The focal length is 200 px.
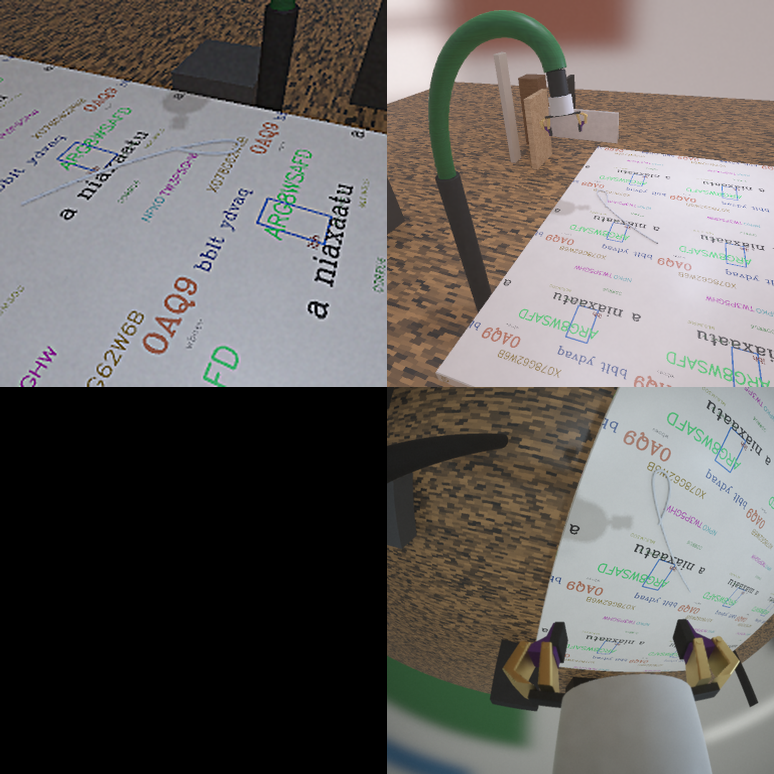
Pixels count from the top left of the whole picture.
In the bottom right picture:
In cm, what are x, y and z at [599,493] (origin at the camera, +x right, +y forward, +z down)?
(3.1, 30.3, -14.6)

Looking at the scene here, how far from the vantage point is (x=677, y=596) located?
464 mm

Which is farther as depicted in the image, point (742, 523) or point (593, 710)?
point (742, 523)

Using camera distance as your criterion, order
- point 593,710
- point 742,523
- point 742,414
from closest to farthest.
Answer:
point 593,710 → point 742,414 → point 742,523

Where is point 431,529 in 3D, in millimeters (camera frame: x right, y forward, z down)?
(-1136, 1151, -378)

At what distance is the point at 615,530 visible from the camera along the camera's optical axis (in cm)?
34.8

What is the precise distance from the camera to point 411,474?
84.7 cm

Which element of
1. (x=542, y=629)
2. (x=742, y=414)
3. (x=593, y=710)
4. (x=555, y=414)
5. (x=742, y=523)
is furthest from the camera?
(x=555, y=414)

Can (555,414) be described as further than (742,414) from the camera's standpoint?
Yes

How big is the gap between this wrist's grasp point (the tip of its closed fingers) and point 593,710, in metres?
0.078

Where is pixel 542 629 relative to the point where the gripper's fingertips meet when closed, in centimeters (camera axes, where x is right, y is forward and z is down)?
(-14.0, 40.9, 10.4)

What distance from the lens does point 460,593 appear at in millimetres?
1563

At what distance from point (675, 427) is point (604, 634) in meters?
0.539

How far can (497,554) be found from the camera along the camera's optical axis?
1.319 m

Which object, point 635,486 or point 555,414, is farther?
point 555,414

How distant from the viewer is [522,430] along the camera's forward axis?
807mm

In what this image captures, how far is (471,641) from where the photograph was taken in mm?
2079

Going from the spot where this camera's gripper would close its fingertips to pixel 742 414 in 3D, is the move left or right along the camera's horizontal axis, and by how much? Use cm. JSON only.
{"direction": "right", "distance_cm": 25.3}

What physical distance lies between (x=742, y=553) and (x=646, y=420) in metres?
0.391

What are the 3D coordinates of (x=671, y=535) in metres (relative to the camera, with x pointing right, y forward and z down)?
(0.179, 0.352, -0.090)

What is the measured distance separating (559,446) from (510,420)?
1.082ft

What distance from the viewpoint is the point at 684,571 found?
0.411 metres

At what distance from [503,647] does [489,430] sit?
196.6cm

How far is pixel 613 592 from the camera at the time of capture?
44.9 centimetres

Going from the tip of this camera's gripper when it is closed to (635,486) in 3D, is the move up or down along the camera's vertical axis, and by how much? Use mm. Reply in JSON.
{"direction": "up", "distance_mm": 195}

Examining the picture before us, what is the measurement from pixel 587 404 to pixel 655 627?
1.090 meters

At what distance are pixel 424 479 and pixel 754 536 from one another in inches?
67.17
